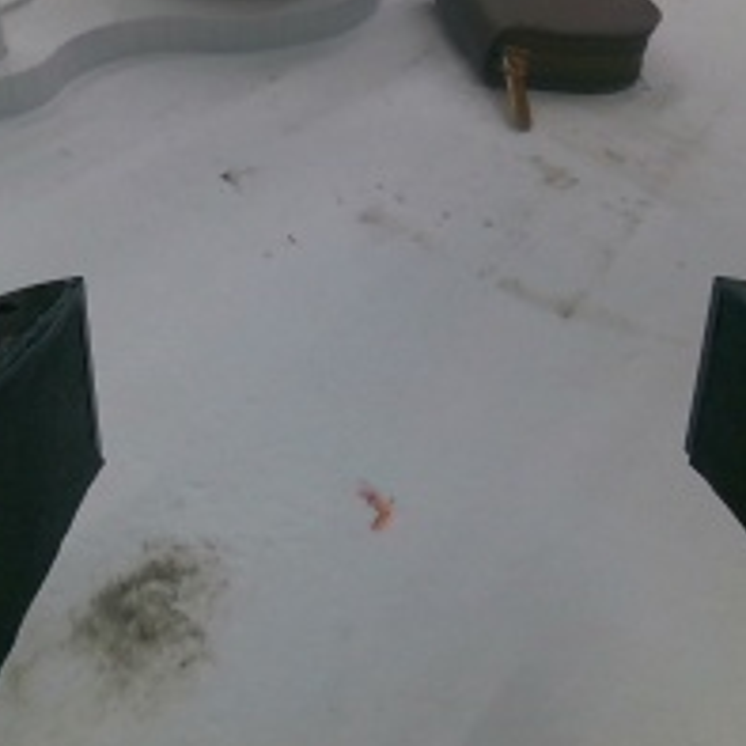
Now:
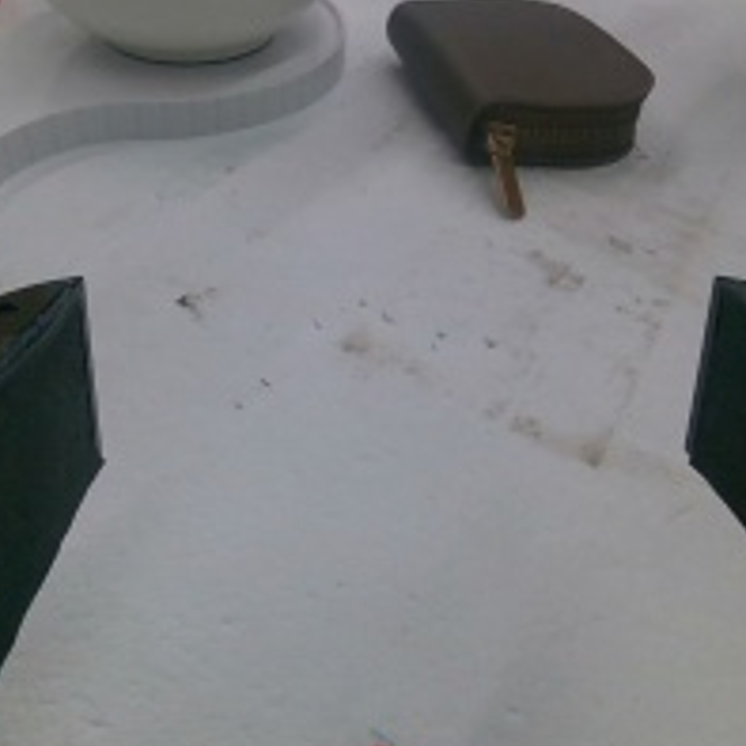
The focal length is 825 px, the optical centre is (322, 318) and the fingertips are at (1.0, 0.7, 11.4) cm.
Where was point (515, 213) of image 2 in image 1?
[523, 126]
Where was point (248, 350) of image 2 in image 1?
[279, 215]
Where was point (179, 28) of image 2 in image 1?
out of view
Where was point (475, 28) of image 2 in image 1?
out of view
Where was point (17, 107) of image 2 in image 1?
[90, 15]
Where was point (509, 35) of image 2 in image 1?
out of view
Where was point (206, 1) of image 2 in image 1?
out of view
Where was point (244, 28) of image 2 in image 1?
out of view
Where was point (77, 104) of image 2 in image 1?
[142, 15]
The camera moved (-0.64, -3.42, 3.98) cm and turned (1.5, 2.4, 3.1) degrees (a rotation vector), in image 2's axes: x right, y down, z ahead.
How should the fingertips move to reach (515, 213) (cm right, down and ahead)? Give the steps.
Match in image 1: (523, 126)
Lens distortion: small
Without the rotation = (523, 126) rotated by (-1.5, -2.4, -3.1) degrees = (476, 141)
Disparity in y = 141 - 213 = -72 px
Pixels from centre = 141 - 318 = -177 px
Depth = (focal length * move down - pixels from centre * move ahead) / disparity = (825 * (-3.42) - (-177) * 3.98) / (-72) = (-2821.5 - (-704.46)) / (-72) = -2117.04 / (-72) = 29.4 cm
Right of the camera = (x - centre x) * depth / focal length = (515 - 322) * 29.4 / 825 = 6.9 cm
Down from the camera = (y - centre y) * depth / focal length = (213 - 318) * 29.4 / 825 = -3.7 cm
From the fingertips = (right, down, depth) - fingertips = (6.9, -3.7, 29.4) - (1.0, 0.7, 11.4) = (5.9, -4.4, 18.0) cm
Between the fingers? no
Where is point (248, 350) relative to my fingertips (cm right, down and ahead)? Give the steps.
Match in image 1: (279, 215)
Lens distortion: small
Without the rotation = (279, 215) rotated by (-1.5, -2.4, -3.1) degrees = (240, 240)
Disparity in y = 240 - 350 = -110 px
Pixels from centre = 240 - 318 = -78 px
Depth = (focal length * move down - pixels from centre * move ahead) / disparity = (825 * (-3.42) - (-78) * 3.98) / (-110) = (-2821.5 - (-310.44)) / (-110) = -2511.06 / (-110) = 22.8 cm
Right of the camera = (x - centre x) * depth / focal length = (248 - 322) * 22.8 / 825 = -2.0 cm
Down from the camera = (y - centre y) * depth / focal length = (350 - 318) * 22.8 / 825 = 0.9 cm
From the fingertips = (right, down, depth) - fingertips = (-2.0, 0.9, 22.8) - (1.0, 0.7, 11.4) = (-3.0, 0.2, 11.4) cm
Between the fingers? no
